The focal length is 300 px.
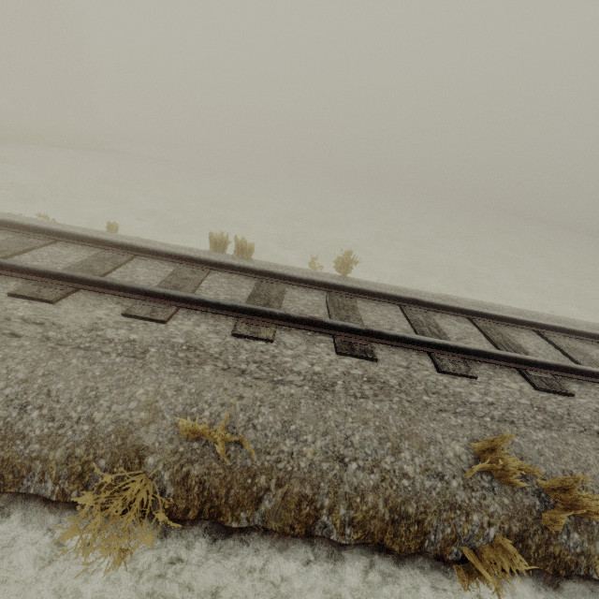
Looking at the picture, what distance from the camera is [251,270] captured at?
5609 mm

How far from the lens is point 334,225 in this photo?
1883 cm

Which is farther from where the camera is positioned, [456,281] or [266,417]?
[456,281]

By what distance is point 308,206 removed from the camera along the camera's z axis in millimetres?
22484

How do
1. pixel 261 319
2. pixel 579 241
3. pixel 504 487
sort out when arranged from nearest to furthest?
pixel 504 487 < pixel 261 319 < pixel 579 241

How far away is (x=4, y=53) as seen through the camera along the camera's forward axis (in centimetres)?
3447

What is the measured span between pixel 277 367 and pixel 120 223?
1056 centimetres

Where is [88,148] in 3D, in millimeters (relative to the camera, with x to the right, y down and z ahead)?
(-17881, -12806, 25375)

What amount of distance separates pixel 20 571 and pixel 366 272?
1083 centimetres

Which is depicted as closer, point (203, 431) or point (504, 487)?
point (203, 431)

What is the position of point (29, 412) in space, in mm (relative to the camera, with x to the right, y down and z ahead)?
(-2481, 1036, 2752)

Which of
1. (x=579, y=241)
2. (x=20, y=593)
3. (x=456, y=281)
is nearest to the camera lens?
(x=20, y=593)

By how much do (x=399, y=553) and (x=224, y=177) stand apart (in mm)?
28101

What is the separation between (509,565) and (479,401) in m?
1.63

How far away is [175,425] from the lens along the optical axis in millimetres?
2832

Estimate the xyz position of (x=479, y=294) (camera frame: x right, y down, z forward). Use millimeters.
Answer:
(7125, -204, 11844)

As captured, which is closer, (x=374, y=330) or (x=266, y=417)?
(x=266, y=417)

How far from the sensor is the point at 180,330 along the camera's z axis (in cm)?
381

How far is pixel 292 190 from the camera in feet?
91.6

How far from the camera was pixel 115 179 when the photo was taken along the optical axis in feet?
56.4

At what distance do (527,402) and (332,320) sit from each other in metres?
2.72

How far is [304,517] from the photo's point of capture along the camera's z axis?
8.70ft
